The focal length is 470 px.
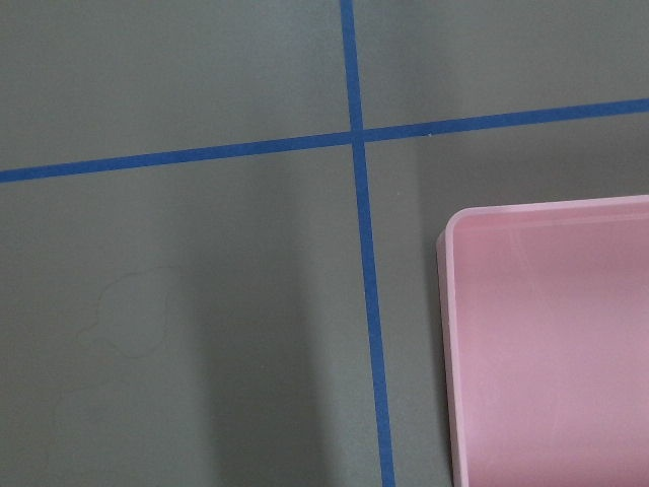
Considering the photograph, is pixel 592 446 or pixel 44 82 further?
pixel 44 82

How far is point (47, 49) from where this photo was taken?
0.397 metres

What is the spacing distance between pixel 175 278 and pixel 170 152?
104 mm

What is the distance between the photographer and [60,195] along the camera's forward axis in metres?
0.395

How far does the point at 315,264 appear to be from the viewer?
1.236ft

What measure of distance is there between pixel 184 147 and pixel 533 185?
0.280m

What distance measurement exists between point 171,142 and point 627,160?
0.358 meters

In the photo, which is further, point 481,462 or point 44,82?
point 44,82

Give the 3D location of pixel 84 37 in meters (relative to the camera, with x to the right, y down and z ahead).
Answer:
(-0.203, -0.173, 0.394)

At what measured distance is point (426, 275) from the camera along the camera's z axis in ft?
1.210

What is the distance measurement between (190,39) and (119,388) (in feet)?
0.969

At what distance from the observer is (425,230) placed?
14.53 inches

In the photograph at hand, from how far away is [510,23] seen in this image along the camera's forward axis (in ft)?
1.193

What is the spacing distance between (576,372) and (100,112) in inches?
17.08

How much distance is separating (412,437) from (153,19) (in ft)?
1.310

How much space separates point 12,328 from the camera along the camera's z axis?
39.9cm

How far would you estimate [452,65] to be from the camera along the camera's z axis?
14.47 inches

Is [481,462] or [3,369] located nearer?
[481,462]

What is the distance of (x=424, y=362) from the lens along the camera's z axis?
369 mm

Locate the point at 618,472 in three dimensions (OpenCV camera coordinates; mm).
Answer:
(221, 174, 352)

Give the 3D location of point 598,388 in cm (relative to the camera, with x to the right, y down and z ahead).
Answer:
(20.7, 11.1, 35.4)
